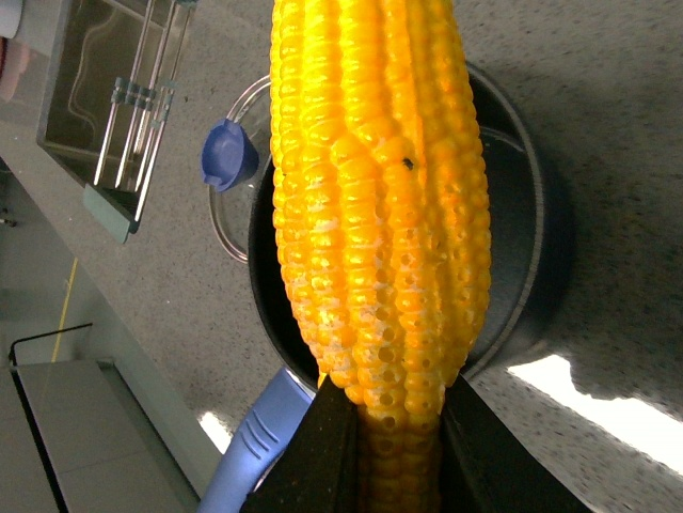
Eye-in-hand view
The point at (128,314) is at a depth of 53.9 cm.
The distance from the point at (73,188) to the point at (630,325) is 79.5 cm.
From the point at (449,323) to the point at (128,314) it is 54.7 cm.
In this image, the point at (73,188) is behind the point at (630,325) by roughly 51.2 cm.
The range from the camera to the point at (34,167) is 88.0 cm.
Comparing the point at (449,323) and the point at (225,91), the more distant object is the point at (225,91).
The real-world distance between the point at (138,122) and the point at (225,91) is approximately 22.7 cm.
